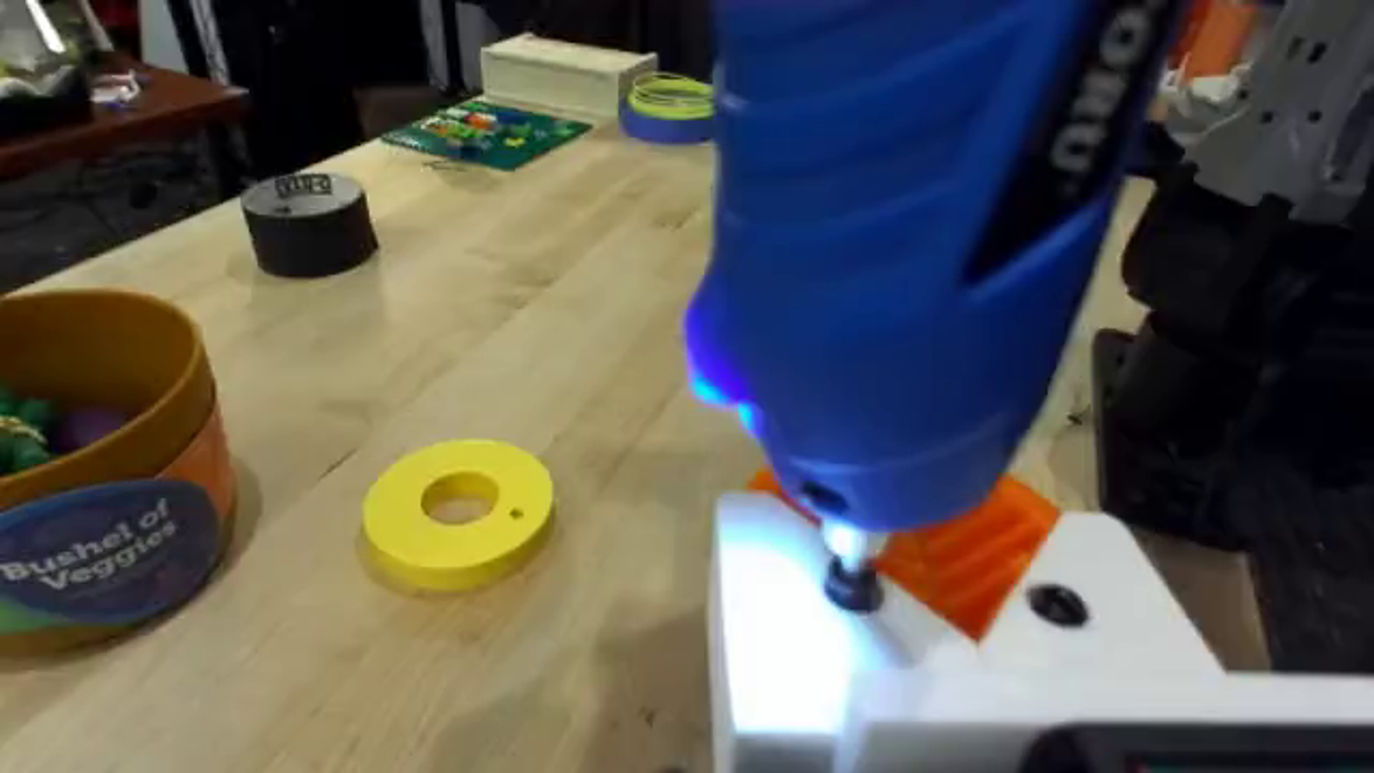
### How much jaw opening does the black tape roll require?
About 8 cm

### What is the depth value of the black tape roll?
About 55 cm

